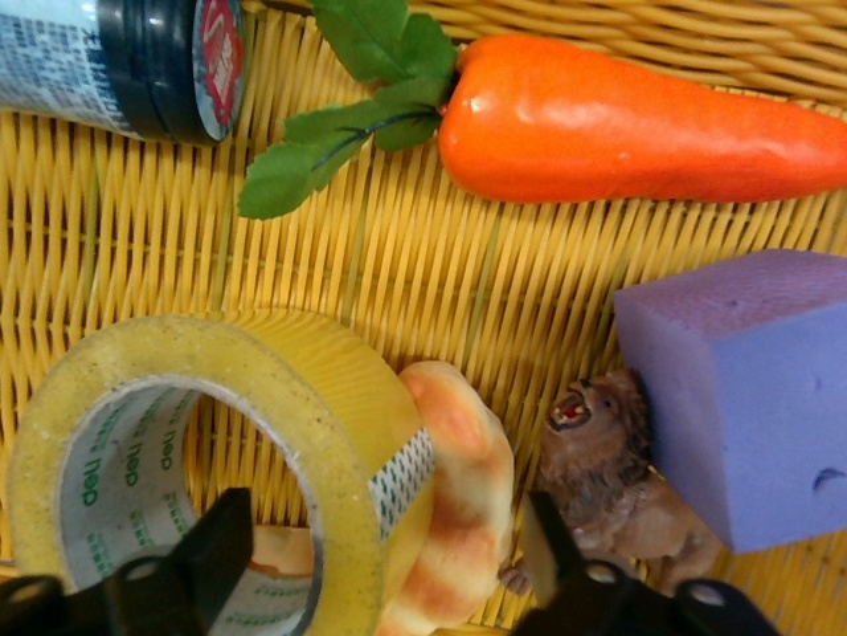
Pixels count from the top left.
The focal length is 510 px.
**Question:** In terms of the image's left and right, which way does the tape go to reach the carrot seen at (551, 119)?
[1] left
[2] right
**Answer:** [2]

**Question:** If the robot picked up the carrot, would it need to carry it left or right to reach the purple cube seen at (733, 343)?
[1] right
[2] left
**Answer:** [1]

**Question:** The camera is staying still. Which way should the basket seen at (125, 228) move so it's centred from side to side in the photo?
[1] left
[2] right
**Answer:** [2]

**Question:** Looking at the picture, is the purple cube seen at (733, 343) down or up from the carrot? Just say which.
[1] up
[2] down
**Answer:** [2]

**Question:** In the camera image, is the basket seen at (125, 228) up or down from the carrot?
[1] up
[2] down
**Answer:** [2]

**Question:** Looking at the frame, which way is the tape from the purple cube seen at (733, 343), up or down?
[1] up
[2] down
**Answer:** [2]

